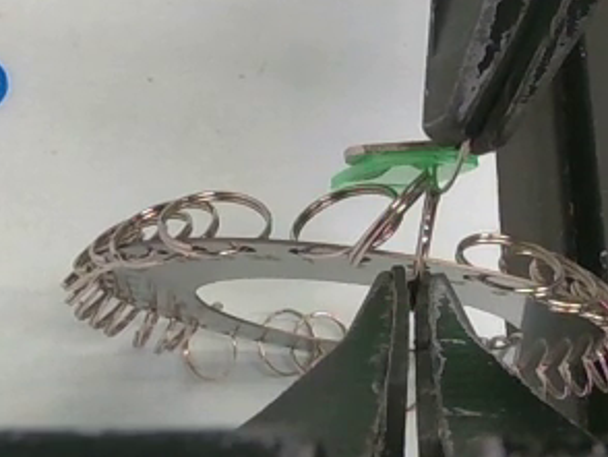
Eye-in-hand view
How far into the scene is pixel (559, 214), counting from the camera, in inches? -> 12.4 in
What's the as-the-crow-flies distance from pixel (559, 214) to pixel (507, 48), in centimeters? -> 21.2 cm
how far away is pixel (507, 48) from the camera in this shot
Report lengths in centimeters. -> 11.7 cm
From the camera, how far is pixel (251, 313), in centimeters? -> 28.7 cm
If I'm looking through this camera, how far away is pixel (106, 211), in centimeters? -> 29.2 cm
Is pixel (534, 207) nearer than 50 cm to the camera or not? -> yes
